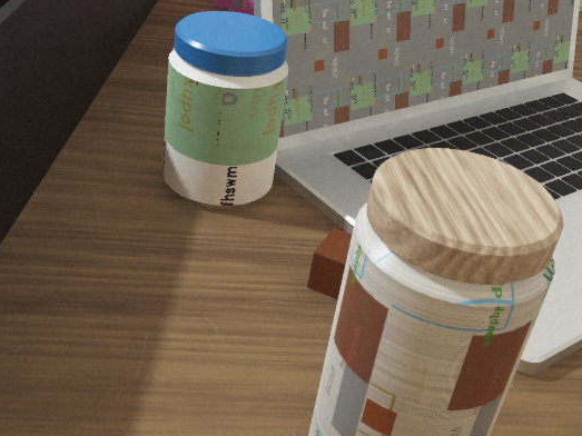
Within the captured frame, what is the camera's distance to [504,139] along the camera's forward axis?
24.17 inches

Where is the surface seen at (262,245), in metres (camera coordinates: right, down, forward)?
(-0.017, 0.016, 0.479)

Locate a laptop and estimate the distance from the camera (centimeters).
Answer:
[465, 88], 65.3 centimeters

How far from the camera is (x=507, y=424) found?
15.19 inches

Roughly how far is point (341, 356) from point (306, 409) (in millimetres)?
90

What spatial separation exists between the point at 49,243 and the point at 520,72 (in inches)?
16.95

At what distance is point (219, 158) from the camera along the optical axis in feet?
1.571

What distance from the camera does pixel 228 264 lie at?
460mm

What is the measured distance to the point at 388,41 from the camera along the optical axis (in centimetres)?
58.7

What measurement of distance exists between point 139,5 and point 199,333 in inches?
15.76

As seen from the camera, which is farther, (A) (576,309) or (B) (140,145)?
(B) (140,145)

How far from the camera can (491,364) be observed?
27.1cm

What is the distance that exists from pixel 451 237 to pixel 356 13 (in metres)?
0.346

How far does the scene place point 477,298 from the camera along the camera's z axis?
25.4 centimetres

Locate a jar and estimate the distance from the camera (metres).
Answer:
[224,108], 0.461 metres

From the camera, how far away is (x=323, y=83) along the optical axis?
1.836 feet

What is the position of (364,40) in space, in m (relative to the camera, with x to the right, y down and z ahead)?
(0.052, -0.125, 0.572)

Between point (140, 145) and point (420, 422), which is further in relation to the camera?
point (140, 145)
